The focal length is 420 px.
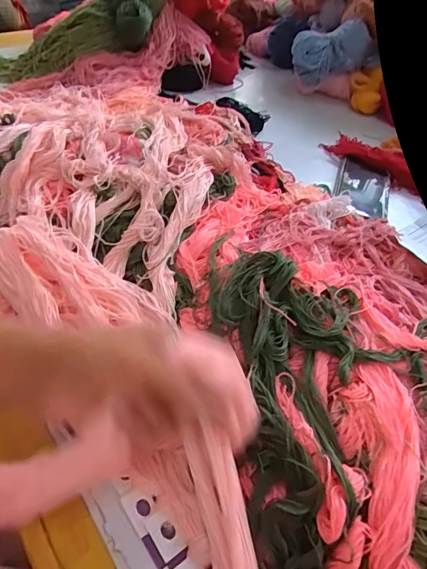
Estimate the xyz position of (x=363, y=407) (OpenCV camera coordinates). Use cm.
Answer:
(10.8, 8.9, 30.0)

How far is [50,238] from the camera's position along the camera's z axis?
389 millimetres

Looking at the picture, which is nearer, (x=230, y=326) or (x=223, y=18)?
(x=230, y=326)

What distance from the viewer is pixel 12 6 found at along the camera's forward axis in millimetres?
1727

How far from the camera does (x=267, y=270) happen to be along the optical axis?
37.2cm

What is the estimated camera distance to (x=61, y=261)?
1.230 ft

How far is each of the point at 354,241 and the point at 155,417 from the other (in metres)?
0.300

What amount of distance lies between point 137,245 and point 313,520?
0.895 ft

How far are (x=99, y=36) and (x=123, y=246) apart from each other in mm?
513

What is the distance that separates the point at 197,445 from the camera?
273 millimetres

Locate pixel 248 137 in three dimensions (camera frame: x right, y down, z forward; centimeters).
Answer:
(5.5, -22.8, 64.8)

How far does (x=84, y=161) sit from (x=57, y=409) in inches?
11.62

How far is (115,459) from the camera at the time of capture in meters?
0.281

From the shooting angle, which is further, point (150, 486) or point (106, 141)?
point (106, 141)

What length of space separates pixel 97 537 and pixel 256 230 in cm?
31.8

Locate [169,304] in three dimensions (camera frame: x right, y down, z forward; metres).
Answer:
(-0.039, 0.017, 0.368)

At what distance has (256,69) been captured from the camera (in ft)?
2.968

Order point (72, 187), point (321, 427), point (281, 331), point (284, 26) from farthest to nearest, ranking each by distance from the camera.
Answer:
point (284, 26), point (72, 187), point (281, 331), point (321, 427)

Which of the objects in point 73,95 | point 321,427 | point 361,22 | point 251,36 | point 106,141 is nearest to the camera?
point 321,427

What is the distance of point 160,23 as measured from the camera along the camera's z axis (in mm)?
743

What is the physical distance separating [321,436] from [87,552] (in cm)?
18.2

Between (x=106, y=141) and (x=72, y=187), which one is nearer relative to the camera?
(x=72, y=187)

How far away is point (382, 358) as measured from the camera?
32.9cm
